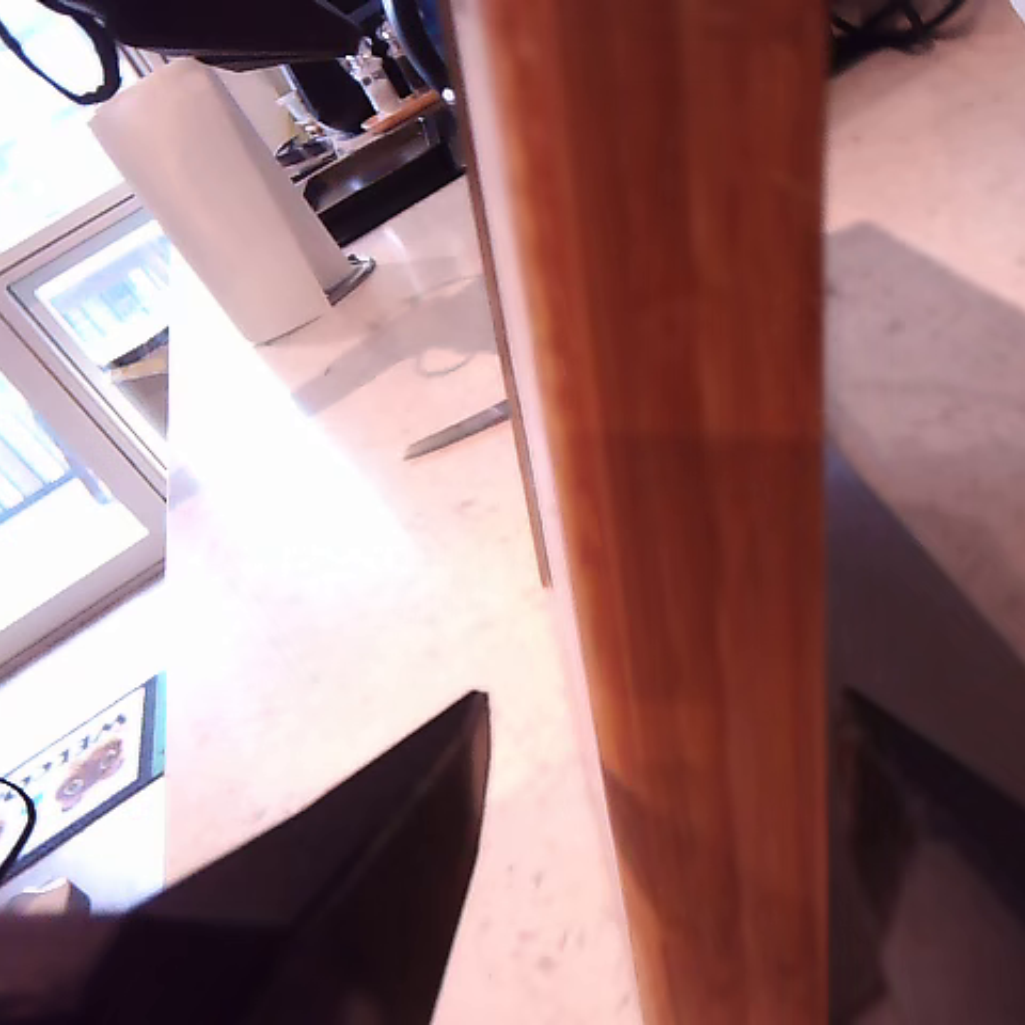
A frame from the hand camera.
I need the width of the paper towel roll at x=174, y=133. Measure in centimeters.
Approximately 10.9 centimeters.
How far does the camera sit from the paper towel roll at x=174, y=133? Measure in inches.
Approximately 30.4 inches.
